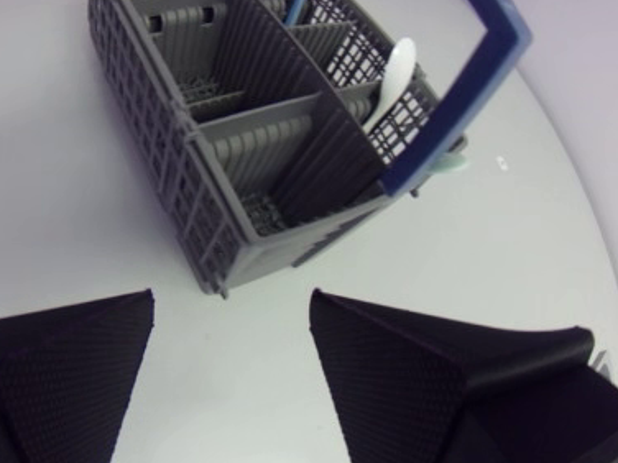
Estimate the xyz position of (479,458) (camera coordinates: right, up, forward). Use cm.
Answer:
(2.7, -3.3, 4.3)

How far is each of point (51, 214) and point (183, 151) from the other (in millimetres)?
135

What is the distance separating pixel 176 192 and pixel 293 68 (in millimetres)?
88

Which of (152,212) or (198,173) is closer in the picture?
(198,173)

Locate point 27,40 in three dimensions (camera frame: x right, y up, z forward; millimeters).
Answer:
(-249, 175, 234)

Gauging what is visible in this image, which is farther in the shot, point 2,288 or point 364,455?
point 2,288

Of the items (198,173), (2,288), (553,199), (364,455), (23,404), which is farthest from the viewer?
(553,199)

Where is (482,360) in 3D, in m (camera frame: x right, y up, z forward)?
(0.029, -0.021, 0.053)

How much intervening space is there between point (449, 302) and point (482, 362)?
10.97 inches

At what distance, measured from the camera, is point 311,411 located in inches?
9.11

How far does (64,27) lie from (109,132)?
141 millimetres

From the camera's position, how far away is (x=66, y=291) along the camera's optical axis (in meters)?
0.193

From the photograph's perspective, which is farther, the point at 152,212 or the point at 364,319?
the point at 152,212

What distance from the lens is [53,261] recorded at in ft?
0.640

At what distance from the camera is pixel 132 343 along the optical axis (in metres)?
0.097

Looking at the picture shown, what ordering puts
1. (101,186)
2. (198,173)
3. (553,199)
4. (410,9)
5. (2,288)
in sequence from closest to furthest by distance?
(198,173) < (2,288) < (101,186) < (553,199) < (410,9)

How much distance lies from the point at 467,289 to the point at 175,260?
0.842 feet

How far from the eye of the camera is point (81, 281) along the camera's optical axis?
0.200m

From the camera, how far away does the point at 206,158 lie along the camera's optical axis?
132 mm

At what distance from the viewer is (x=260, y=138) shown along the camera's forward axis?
0.574 feet

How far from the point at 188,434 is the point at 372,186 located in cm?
17.6

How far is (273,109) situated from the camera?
164mm

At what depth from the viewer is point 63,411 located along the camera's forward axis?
57mm
